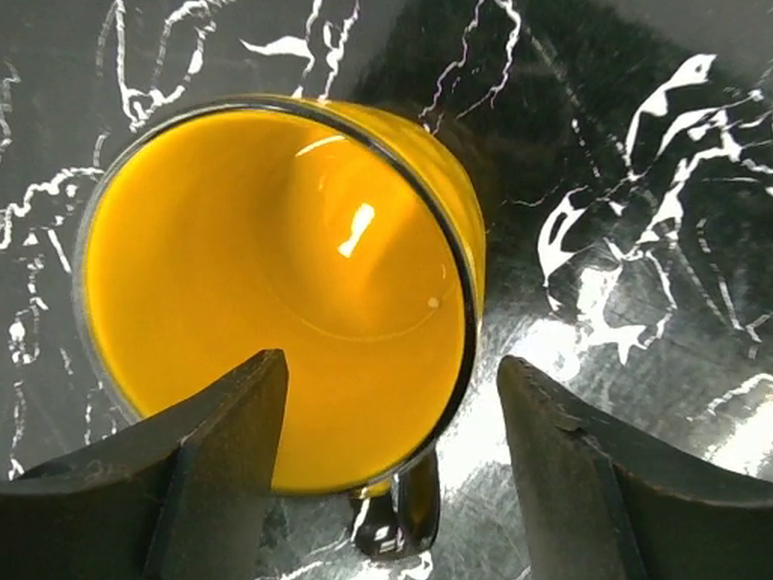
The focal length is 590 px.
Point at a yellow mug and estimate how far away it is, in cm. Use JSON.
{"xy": [309, 229], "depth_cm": 19.5}
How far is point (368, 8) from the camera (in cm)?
18.0
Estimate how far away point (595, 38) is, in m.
0.171
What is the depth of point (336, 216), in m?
0.194
